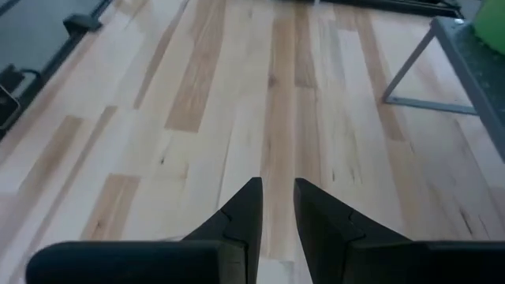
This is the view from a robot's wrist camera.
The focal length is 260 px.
For a student exercise: find the displacement, in the gripper frame, from the fingertips to the green bowl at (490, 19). A rough figure will do.
=> You'd move 234 mm right, 84 mm up and 197 mm forward.
